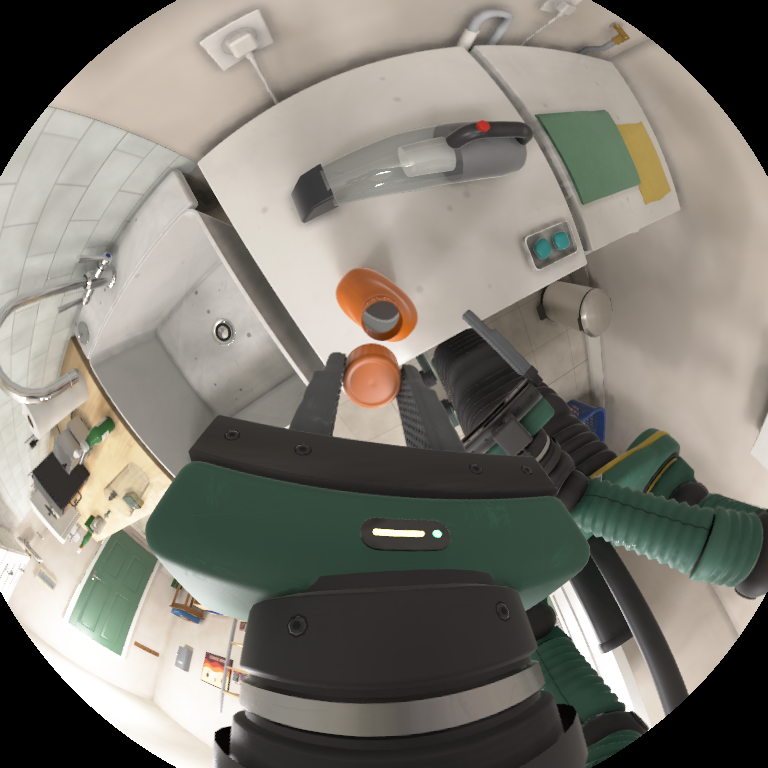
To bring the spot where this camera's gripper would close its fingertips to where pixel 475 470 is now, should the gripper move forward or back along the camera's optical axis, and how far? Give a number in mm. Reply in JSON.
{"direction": "back", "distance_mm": 113}

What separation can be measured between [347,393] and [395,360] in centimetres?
3.8

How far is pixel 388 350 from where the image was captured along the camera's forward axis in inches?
7.05

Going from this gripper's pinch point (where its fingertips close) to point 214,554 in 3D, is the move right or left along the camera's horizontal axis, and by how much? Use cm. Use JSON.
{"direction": "left", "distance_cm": 2.1}

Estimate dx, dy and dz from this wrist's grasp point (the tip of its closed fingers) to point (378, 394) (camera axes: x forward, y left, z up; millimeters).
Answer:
(-14, -5, -14)

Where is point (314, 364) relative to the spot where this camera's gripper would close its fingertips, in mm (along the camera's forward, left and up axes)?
(376, 143, 36)

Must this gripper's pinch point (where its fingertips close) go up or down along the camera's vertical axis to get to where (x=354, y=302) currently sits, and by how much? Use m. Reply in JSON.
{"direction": "up", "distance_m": 0.068}

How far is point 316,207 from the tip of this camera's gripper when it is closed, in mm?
282

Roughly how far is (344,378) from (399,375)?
0.115 ft

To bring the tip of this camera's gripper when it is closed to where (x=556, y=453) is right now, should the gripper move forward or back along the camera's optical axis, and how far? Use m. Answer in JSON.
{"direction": "forward", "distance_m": 0.068}

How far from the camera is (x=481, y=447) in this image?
279 millimetres

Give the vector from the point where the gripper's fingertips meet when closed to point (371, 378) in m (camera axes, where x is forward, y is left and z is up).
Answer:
(-0.019, -0.001, -0.003)

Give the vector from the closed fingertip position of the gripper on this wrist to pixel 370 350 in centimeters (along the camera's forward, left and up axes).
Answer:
(-1.8, 0.0, 1.5)

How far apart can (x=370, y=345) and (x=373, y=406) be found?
0.04 m

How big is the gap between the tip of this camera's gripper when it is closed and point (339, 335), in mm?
286

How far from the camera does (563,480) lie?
0.26m

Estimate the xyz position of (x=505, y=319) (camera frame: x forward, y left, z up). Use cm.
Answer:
(132.0, -67.2, 35.7)

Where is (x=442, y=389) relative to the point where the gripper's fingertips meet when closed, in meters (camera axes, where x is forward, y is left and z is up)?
(1.288, -0.342, -0.038)

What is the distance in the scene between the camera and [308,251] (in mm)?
386

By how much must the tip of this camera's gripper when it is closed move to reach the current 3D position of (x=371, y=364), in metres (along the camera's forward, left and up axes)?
(-0.023, -0.001, 0.005)
